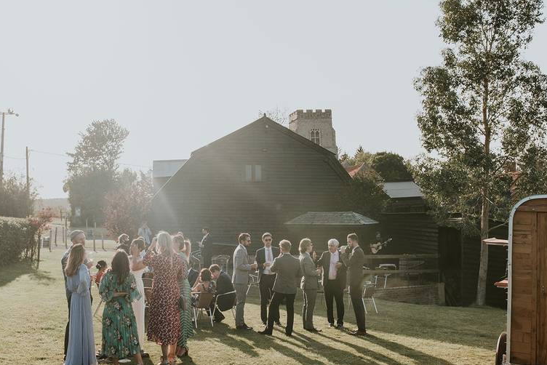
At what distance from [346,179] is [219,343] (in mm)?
19574

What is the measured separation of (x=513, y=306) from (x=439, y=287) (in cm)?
1216

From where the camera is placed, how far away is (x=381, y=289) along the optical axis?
57.7ft

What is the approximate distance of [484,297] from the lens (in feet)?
61.4

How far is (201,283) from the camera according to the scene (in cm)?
1135

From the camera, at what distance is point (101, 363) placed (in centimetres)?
798

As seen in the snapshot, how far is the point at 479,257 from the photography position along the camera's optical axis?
1984 centimetres

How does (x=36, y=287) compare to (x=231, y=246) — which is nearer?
(x=36, y=287)

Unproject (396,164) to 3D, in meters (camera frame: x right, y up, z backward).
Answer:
(14.53, 2.11, -60.48)

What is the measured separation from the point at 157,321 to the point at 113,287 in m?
0.98

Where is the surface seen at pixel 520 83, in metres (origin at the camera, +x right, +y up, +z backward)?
(8.82, 3.55, -18.43)

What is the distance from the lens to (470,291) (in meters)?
19.6

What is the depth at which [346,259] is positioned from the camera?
38.9 ft

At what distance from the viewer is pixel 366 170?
103ft

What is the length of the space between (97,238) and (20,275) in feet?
126

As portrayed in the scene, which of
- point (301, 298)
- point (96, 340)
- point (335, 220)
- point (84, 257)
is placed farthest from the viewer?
point (335, 220)

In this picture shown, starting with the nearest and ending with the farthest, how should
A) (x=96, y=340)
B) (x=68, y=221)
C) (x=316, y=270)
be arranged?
(x=96, y=340), (x=316, y=270), (x=68, y=221)

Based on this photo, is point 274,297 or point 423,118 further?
point 423,118

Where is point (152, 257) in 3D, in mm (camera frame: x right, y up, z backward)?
(-1943, -1196, -7940)

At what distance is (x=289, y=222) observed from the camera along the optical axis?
2448cm

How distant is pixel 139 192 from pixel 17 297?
25829mm

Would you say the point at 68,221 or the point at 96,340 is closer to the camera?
the point at 96,340

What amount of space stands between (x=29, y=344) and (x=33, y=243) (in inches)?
806
